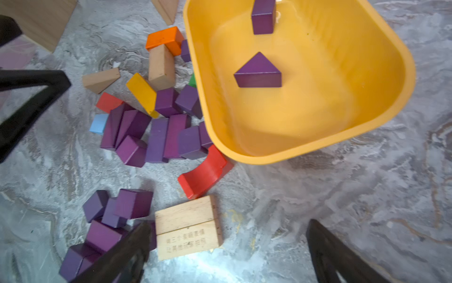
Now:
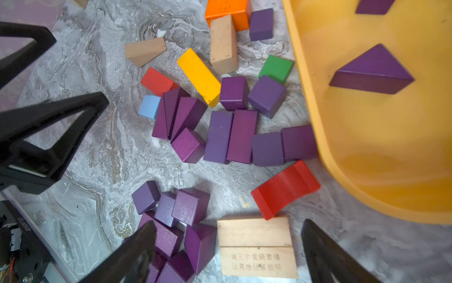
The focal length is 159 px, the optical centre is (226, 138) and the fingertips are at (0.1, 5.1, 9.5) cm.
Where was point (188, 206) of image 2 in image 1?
[126, 202]
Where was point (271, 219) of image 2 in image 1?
[196, 199]
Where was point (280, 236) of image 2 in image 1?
[205, 213]
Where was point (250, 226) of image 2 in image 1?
[181, 210]
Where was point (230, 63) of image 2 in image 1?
[165, 79]
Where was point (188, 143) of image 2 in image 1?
[129, 147]
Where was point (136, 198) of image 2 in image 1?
[86, 207]
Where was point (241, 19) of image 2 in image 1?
[173, 46]
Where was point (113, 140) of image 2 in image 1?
[71, 161]
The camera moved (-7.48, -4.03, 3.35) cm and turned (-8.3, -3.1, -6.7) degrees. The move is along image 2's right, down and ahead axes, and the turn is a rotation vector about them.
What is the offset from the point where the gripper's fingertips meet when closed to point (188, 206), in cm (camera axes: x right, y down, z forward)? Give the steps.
In image 1: (126, 202)
Lens distortion: small
With the camera's turn undone = (126, 202) rotated by (8.3, 3.1, 6.7) degrees = (136, 164)
Parallax in x = 136 - 188 = -52 px
Pixels from centre = 136 - 226 = -90 px
Depth = (focal length · move right - pixels from centre · move ahead) / parallax = (159 · (-7.48) - (-90) · 3.35) / (-52) = (-1189.32 - (-301.5)) / (-52) = -887.82 / (-52) = 17.1 cm
Right of the camera ≈ -4.1 cm
Down from the camera ≈ 6.8 cm
From the fingertips = (right, down, depth) - fingertips = (-4.1, 6.8, 17.1) - (0.1, 5.1, 9.5) = (-4.2, 1.7, 7.6) cm
Is that point where the fingertips would close? no
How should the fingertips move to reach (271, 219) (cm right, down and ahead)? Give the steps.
In image 1: (196, 199)
Lens distortion: small
With the camera's turn undone = (196, 199) rotated by (8.3, 3.1, 6.7) degrees = (201, 170)
Parallax in x = 201 - 271 = -70 px
Pixels from centre = 201 - 226 = -25 px
Depth = (focal length · move right - pixels from centre · move ahead) / parallax = (159 · (-7.48) - (-25) · 3.35) / (-70) = (-1189.32 - (-83.75)) / (-70) = -1105.57 / (-70) = 15.8 cm
Right of the camera ≈ 4.5 cm
Down from the camera ≈ 7.5 cm
From the fingertips = (right, down, depth) - fingertips = (4.5, 7.5, 15.8) - (0.1, 5.1, 9.5) = (4.4, 2.4, 6.3) cm
Is that point where the fingertips would close? no
